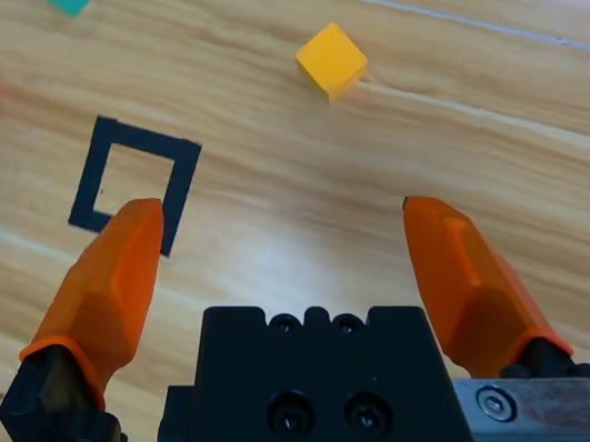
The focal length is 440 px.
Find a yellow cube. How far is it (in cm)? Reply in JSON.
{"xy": [331, 61], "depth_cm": 32.6}
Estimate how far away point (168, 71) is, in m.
0.385
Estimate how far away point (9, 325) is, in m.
0.405
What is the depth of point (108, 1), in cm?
39.5
